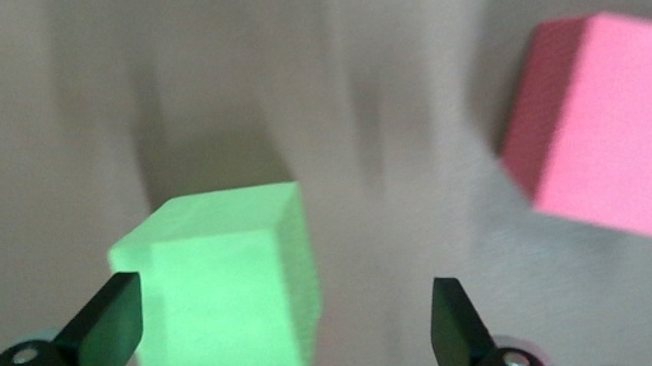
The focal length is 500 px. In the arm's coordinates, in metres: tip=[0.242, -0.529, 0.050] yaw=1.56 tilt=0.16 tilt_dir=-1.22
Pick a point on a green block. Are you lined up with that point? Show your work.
Green block: pixel (222, 262)
Spot straight below the gripper: (288, 302)
Offset right in the picture ≈ -0.021 m
Offset up in the picture ≈ 0.014 m
Picture right, in the arm's axes = (cos(yaw), sin(yaw)) = (cos(1.56), sin(1.56)) = (0.011, 1.000)
Picture up, in the arm's axes = (-sin(yaw), cos(yaw)) = (-1.000, 0.011)
Move = offset right × picture right + offset up × picture up = -0.021 × (0.011, 1.000) + 0.014 × (-1.000, 0.011) = (-0.014, -0.021) m
Goal = tip + move = (0.242, -0.529) + (-0.014, -0.021) = (0.228, -0.550) m
Length of the move = √((-0.014)² + (-0.021)²) = 0.025 m
Lined up (within 0.02 m)? 0.025 ≥ 0.02, so no
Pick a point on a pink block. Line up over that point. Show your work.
Pink block: pixel (614, 140)
Spot straight below the gripper: (288, 302)
Offset right in the picture ≈ 0.098 m
Offset up in the picture ≈ 0.055 m
Picture right, in the arm's axes = (cos(yaw), sin(yaw)) = (cos(1.56), sin(1.56)) = (0.011, 1.000)
Picture up, in the arm's axes = (-sin(yaw), cos(yaw)) = (-1.000, 0.011)
Move = offset right × picture right + offset up × picture up = 0.098 × (0.011, 1.000) + 0.055 × (-1.000, 0.011) = (-0.054, 0.099) m
Goal = tip + move = (0.242, -0.529) + (-0.054, 0.099) = (0.188, -0.430) m
Length of the move = √((-0.054)² + 0.099²) = 0.113 m
Already lined up (within 0.02 m)? 0.113 ≥ 0.02, so no
